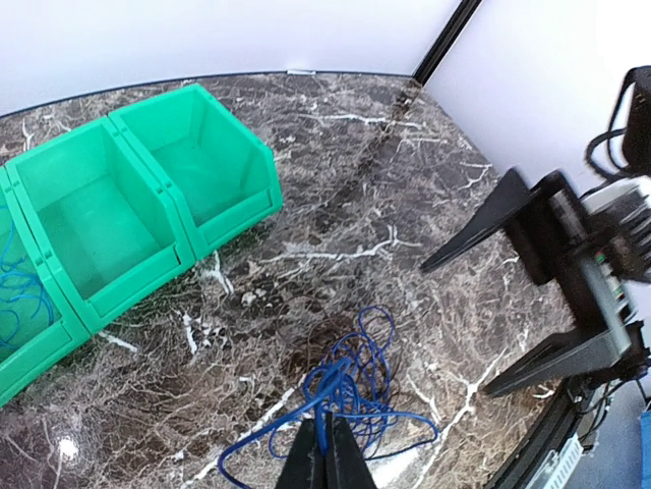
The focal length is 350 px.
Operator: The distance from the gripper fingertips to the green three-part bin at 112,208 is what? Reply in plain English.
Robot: The gap between the jaw tips and the green three-part bin at 112,208 is about 346 millimetres.
